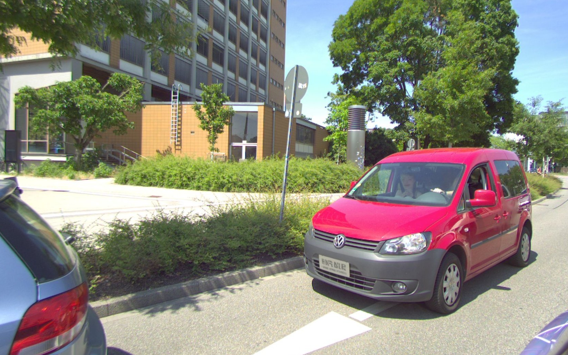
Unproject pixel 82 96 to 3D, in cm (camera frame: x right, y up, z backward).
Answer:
(-1161, 450, -1912)

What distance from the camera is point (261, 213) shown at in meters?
5.79

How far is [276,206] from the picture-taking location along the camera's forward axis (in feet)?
21.1

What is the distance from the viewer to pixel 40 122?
62.7ft

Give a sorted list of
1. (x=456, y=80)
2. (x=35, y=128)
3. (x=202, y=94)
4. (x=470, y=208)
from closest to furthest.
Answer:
(x=470, y=208) → (x=456, y=80) → (x=202, y=94) → (x=35, y=128)

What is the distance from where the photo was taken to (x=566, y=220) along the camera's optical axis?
10413 mm

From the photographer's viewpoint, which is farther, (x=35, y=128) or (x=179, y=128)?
(x=179, y=128)

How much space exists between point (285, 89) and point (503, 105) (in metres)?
31.7

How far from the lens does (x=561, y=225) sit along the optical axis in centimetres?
947

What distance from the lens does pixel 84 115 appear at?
20.8m

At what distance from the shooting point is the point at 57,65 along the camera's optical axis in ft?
14.2

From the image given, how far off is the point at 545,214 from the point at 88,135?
78.8ft

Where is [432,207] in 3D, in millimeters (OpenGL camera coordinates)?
(1622, -319, -3784)

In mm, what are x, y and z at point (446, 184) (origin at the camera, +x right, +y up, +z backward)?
(2332, -95, -4968)

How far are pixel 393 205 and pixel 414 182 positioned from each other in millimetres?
1685

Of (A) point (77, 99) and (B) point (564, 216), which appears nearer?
(B) point (564, 216)

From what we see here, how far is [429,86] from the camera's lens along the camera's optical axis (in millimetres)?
10848

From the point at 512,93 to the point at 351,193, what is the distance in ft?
106

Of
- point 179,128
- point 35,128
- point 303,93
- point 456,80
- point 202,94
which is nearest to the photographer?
point 303,93

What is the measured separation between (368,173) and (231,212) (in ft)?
7.87

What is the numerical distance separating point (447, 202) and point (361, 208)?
3.08 ft

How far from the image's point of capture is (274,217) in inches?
233

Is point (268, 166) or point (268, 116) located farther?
point (268, 116)
